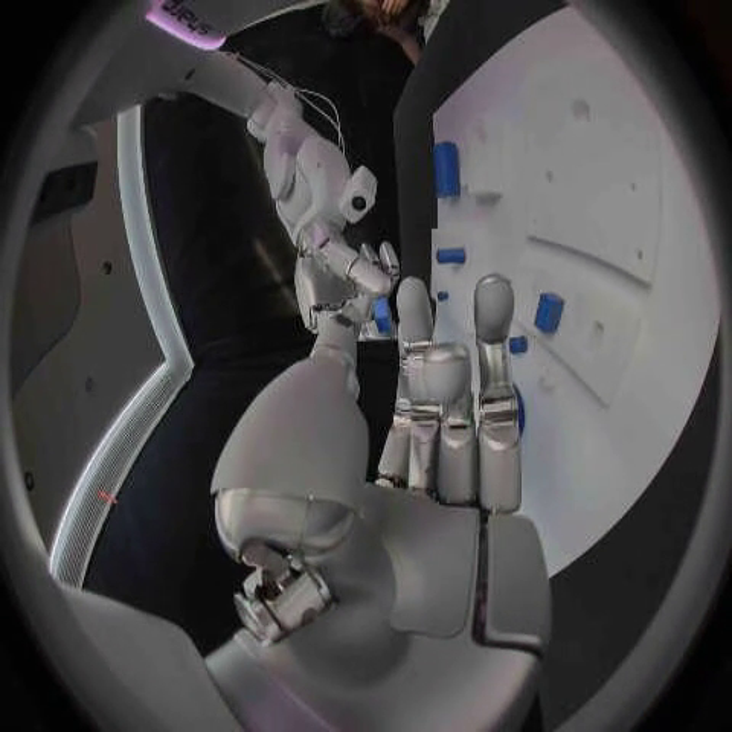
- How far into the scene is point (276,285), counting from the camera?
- 1.25 m.
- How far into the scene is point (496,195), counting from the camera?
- 0.16 m.
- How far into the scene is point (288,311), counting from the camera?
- 1.37 m.
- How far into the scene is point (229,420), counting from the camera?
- 1.08 m.
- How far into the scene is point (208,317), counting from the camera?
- 1.31 m.
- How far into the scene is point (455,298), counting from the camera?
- 0.30 m.
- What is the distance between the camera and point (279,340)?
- 1.49 m.
